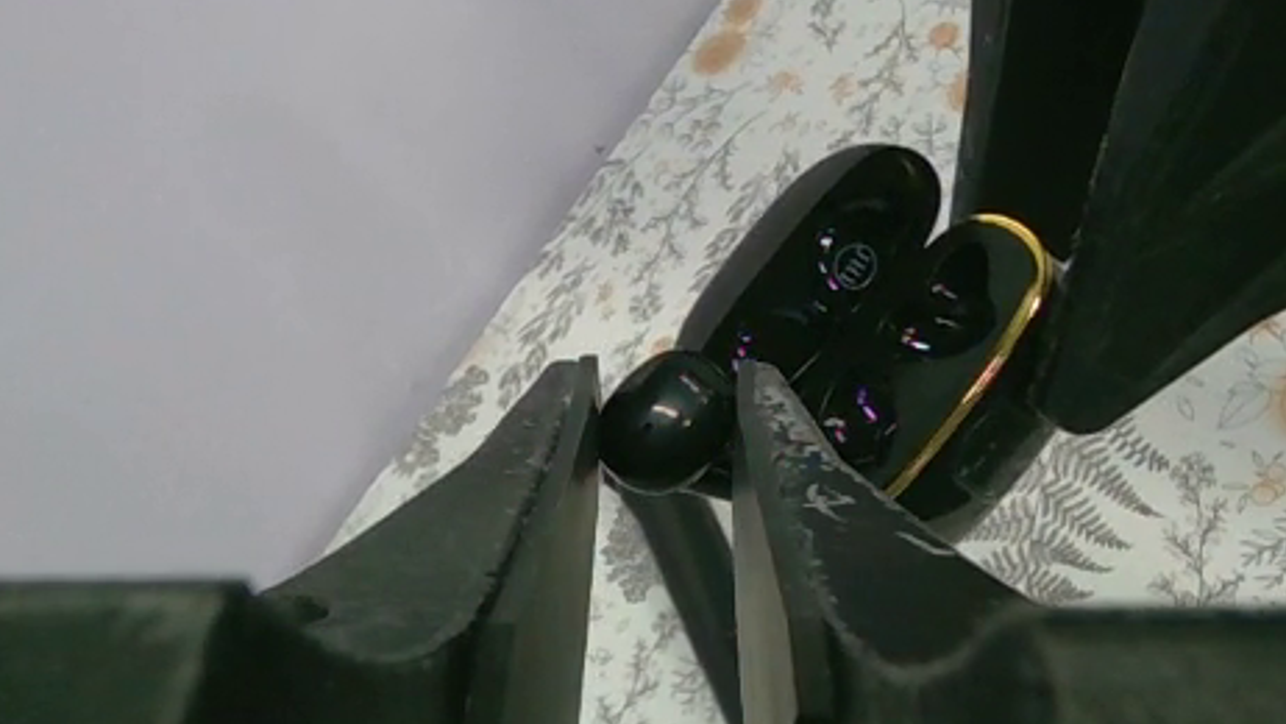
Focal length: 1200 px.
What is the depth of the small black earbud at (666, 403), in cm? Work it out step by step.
Actual span: about 1.7 cm
Edges: (666, 352), (666, 491)
Span in pixels = 491 - 352 = 139 px
Distance from the camera = focal length * actual span / span in pixels = 1200 * 1.7 / 139 = 14.7 cm
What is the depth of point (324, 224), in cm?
67.7
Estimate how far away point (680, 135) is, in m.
0.783
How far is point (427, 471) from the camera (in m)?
0.717
